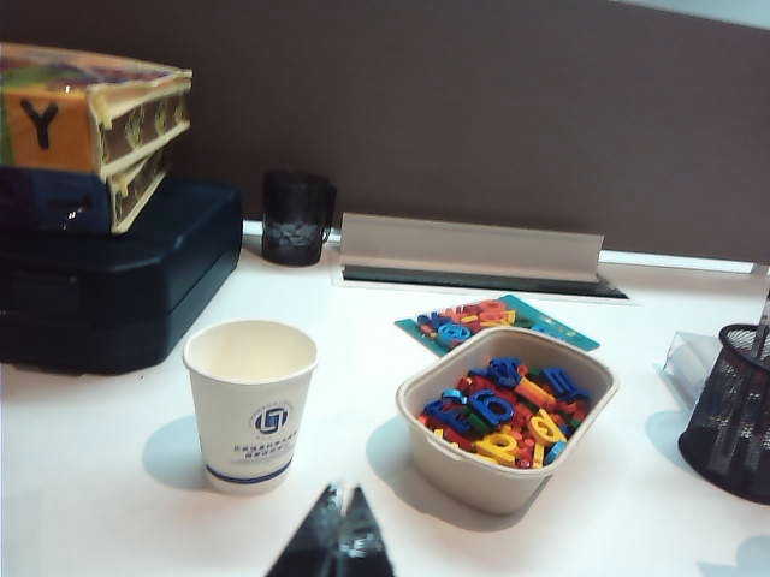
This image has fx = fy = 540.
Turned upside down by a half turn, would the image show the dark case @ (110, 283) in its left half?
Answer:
no
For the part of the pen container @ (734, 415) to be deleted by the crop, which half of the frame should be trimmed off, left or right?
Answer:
right
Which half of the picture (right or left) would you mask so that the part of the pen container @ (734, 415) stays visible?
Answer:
left
